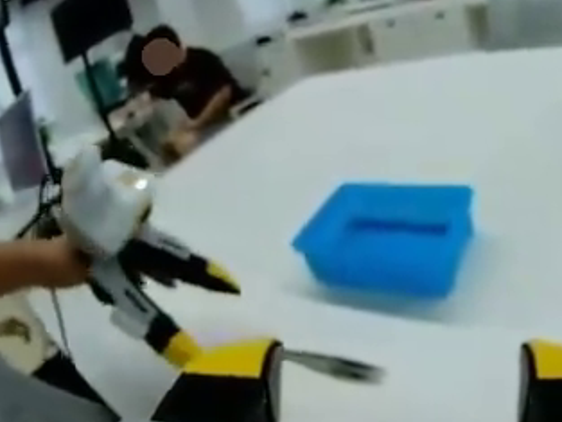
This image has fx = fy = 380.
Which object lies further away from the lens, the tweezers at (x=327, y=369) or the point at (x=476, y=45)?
Between the tweezers at (x=327, y=369) and the point at (x=476, y=45), the greater distance from the camera belongs to the point at (x=476, y=45).

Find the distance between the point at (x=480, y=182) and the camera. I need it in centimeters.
The point at (x=480, y=182) appears at a camera distance of 45.1 centimeters.

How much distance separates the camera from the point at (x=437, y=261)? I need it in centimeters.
The distance from the camera to the point at (x=437, y=261) is 30.7 centimeters.

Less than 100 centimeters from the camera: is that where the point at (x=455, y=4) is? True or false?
false

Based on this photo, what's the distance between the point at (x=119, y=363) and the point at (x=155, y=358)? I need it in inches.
Between the point at (x=119, y=363) and the point at (x=155, y=358), the distance is 2.5 inches.

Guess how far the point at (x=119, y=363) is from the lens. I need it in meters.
The distance between the lens and the point at (x=119, y=363) is 0.431 meters.

